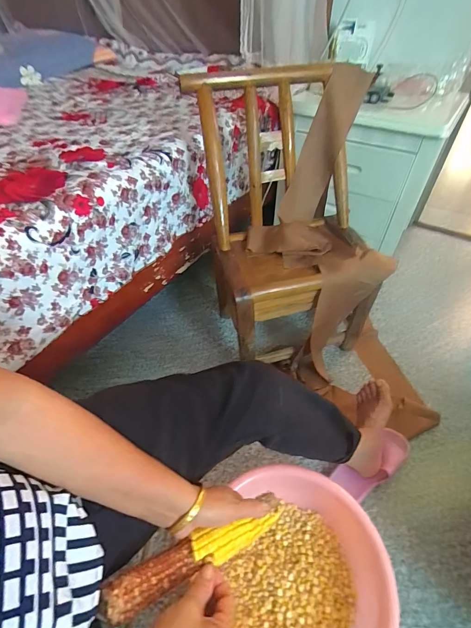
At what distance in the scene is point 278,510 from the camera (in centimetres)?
41.2

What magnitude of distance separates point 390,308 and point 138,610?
3.250 ft

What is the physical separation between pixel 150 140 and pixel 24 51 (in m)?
0.96

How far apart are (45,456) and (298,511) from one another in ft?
1.74

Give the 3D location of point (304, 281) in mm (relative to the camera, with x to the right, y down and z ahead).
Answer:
(150, -71, 679)

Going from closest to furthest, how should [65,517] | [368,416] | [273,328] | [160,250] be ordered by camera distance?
1. [65,517]
2. [368,416]
3. [160,250]
4. [273,328]

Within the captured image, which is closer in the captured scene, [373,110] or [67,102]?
[373,110]

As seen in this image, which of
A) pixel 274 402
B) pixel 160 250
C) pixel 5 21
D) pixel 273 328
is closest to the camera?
pixel 274 402

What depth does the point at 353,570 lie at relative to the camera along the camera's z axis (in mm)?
572

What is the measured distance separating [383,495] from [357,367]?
1.047 feet

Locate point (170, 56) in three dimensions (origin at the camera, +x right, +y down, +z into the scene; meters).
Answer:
(-0.252, -1.003, 1.212)

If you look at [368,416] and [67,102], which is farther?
[67,102]

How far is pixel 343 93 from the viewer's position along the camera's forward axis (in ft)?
2.26

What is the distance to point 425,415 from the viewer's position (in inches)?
29.73

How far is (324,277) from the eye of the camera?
2.238 ft

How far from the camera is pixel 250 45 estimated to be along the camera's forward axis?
1.00 meters

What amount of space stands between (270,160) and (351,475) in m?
0.97

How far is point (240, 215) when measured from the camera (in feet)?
3.40

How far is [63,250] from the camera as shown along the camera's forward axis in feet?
1.94

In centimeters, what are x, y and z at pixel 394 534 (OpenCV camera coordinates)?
(31.1, 43.2, 60.9)

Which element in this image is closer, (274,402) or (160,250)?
(274,402)

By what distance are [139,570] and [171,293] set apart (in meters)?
0.86

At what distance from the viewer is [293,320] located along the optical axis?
3.234 feet
